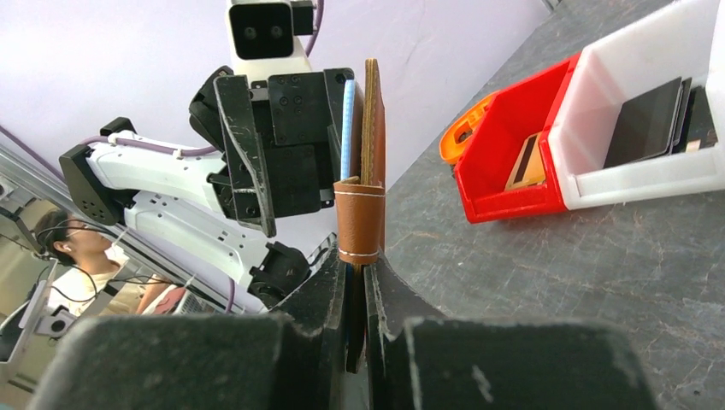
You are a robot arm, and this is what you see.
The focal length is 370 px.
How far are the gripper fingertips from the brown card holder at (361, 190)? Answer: About 4.1 cm from the brown card holder at (361, 190).
